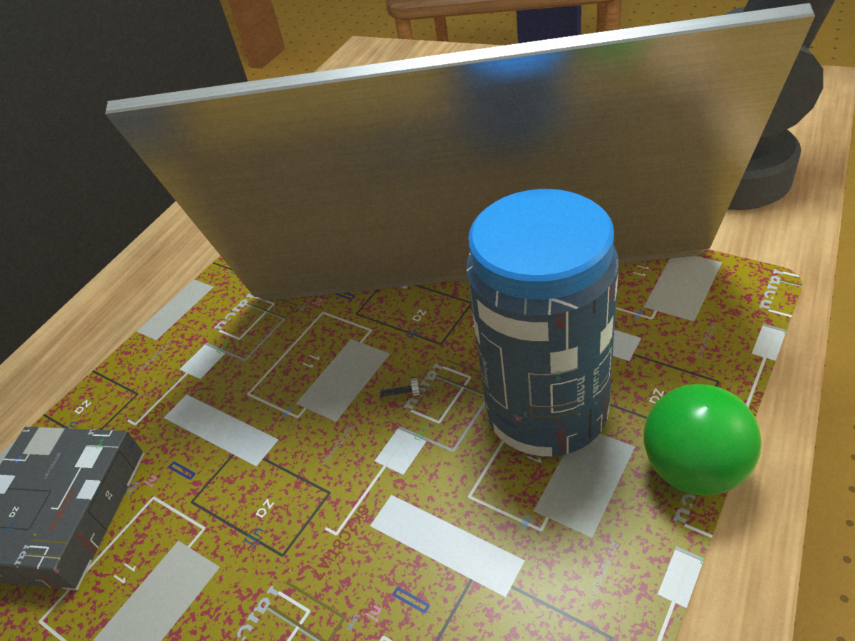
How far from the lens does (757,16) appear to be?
31.0cm

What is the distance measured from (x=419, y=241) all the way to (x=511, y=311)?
158mm

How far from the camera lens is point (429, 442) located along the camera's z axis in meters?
0.420

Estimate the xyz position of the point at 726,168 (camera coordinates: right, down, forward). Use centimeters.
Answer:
(17.3, -8.8, 40.5)

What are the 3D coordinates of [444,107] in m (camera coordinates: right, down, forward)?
(0.009, -0.106, 0.349)

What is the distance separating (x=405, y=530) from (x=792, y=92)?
377 millimetres

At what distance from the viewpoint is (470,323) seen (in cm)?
48.3

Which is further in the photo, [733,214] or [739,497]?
[733,214]

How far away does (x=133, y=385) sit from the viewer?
0.489 m

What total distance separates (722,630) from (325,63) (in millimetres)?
702

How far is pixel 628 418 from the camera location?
41.1cm

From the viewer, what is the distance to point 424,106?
0.347 m

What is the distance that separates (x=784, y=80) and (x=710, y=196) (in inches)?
3.82

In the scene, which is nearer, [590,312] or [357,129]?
[590,312]

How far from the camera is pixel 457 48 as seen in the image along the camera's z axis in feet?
2.582

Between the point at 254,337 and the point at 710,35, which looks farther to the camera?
the point at 254,337

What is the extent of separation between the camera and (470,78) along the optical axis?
33.1 cm
